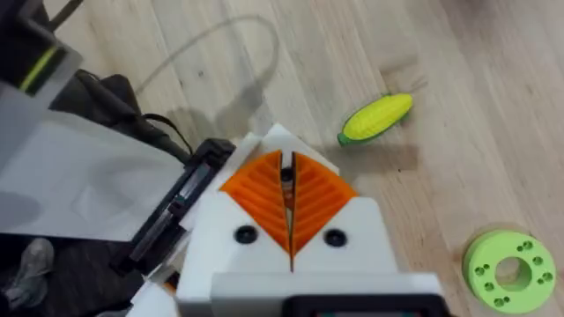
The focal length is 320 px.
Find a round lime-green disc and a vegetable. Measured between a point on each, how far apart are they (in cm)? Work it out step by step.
Round lime-green disc: pixel (502, 269), depth ≈ 36.6 cm
Vegetable: pixel (377, 118), depth ≈ 34.8 cm
Offset across the image ≈ 22.6 cm
Depth offset = 36.6 - 34.8 = 1.8 cm
Distance = sqrt(offset across the image^2 + depth offset^2) = sqrt(22.6^2 + 1.8^2) = 22.7 cm
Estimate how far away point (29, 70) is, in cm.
10.0
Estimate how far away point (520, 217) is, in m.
0.366
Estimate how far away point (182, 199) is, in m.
0.194
